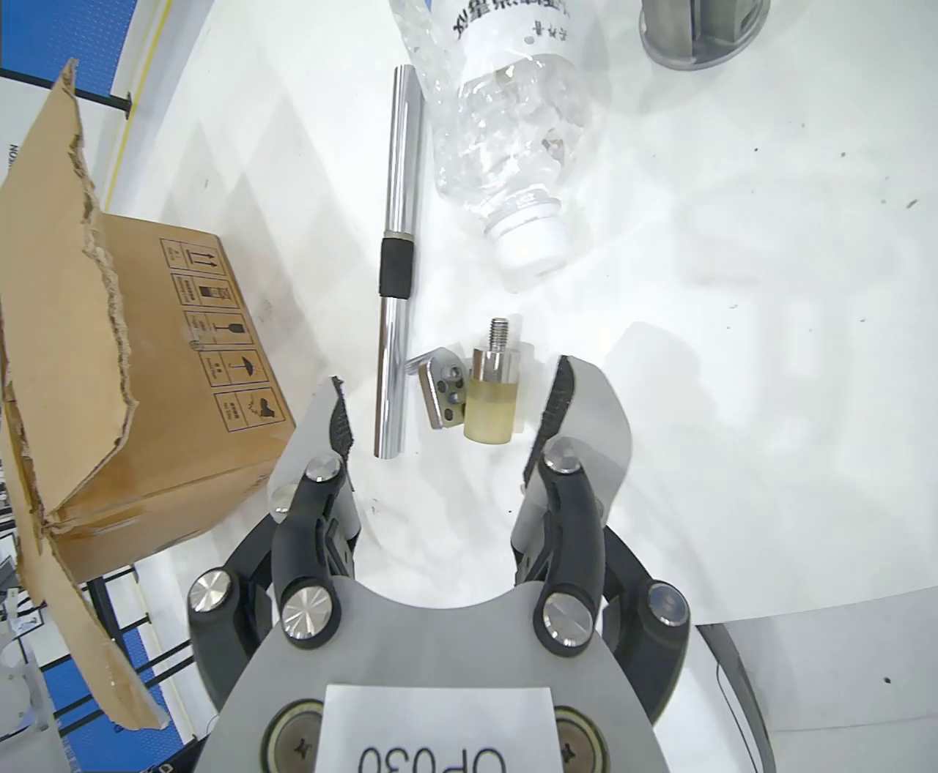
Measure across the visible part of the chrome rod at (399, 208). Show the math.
Actual size ≈ 22.6 cm
Edges: (386, 458), (408, 65)
Apparent size = sqrt((408 - 386)^2 + (458 - 65)^2) = 394 px
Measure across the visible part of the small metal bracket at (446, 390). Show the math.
Actual size ≈ 4.3 cm
Edges: (435, 349), (457, 426)
Apparent size = sqrt((457 - 435)^2 + (426 - 349)^2) = 80 px
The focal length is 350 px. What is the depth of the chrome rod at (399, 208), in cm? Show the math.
Distance = focal length * actual size / apparent size = 350 * 22.6 / 394 = 20.1 cm
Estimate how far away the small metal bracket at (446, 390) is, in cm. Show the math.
Distance = focal length * actual size / apparent size = 350 * 4.3 / 80 = 18.8 cm
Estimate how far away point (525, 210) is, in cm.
13.2
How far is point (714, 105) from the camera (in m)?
0.12
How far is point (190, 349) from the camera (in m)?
0.27
